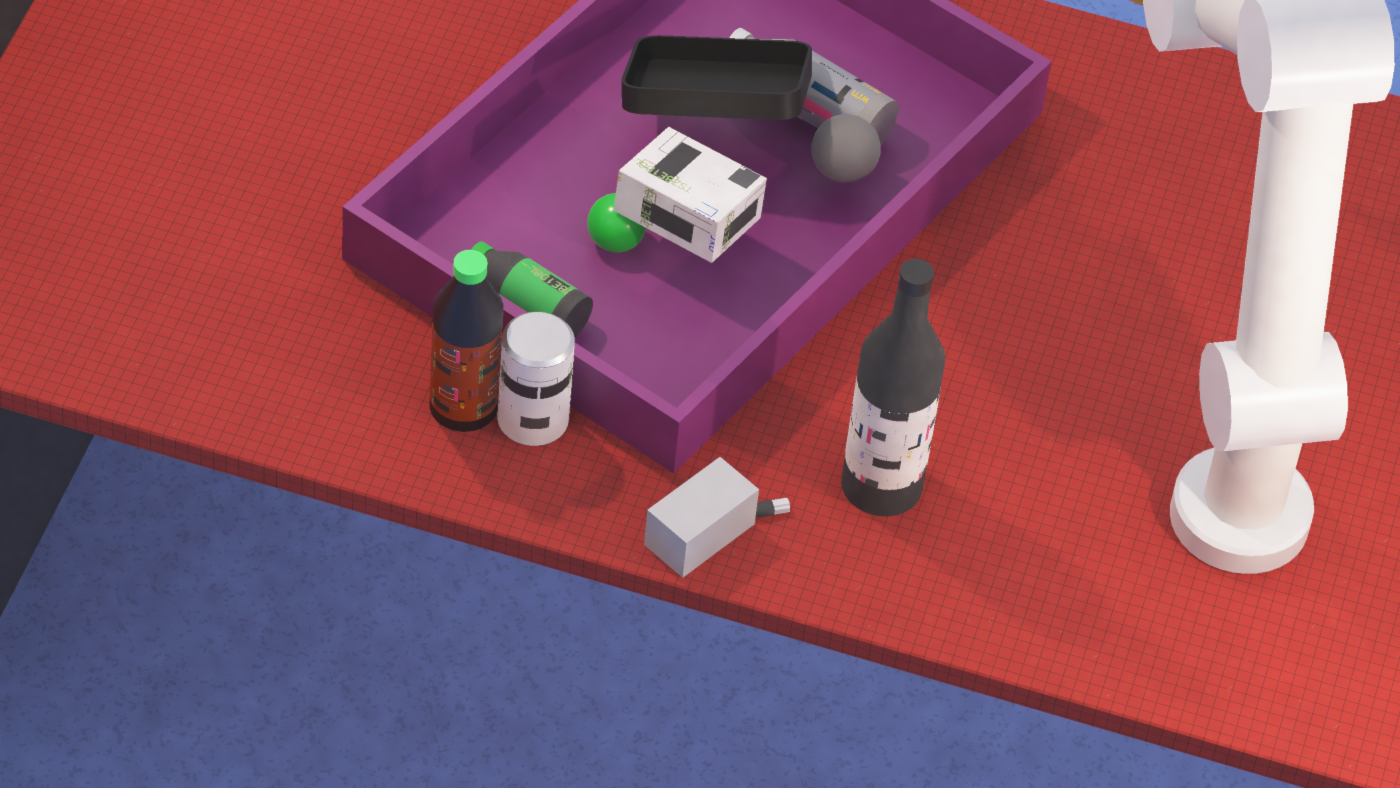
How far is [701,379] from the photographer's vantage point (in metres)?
4.280

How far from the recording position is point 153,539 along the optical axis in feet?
16.791

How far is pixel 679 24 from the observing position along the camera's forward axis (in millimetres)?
4570

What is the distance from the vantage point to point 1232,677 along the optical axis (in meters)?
4.107

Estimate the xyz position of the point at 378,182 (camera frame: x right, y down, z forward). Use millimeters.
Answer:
(-304, -200, 4311)

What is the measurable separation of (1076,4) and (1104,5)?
3.6cm

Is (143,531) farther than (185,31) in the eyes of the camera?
Yes

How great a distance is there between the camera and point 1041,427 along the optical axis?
427.6cm

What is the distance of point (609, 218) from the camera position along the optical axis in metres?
4.331

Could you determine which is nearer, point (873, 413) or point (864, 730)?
point (873, 413)

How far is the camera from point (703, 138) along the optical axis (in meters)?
4.474

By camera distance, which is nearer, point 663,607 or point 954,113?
point 954,113

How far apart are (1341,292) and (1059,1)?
141.2 cm

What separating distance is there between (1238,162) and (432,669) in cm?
111.4

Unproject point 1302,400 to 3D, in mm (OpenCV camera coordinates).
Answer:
(532, 6, 4032)

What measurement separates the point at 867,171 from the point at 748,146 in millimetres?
142

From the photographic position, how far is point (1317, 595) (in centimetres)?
417.3

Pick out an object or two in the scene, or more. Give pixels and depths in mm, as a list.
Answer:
- ball (846,148): 4372 mm
- plug (772,507): 4179 mm
